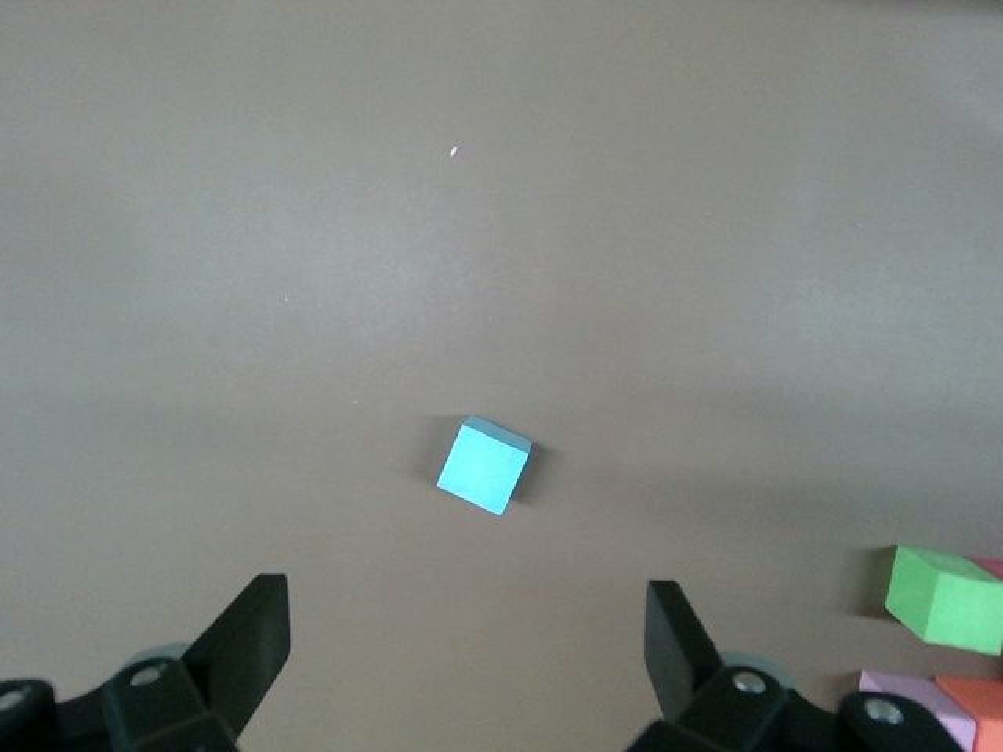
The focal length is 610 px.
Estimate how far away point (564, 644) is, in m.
0.58
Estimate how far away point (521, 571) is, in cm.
57.6
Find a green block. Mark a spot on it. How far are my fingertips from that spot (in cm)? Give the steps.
Where the fingertips would meet: at (468, 612), depth: about 16.4 cm
Green block: at (942, 594), depth: about 48.6 cm
Forward = object depth - fingertip depth = 48.6 - 16.4 = 32.2 cm
Right of the fingertips: about 36.3 cm
Down from the fingertips: about 10.9 cm
Distance = sqrt(forward^2 + right^2 + down^2) = sqrt(32.2^2 + 36.3^2 + 10.9^2) = 49.7 cm
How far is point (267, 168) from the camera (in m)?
0.56
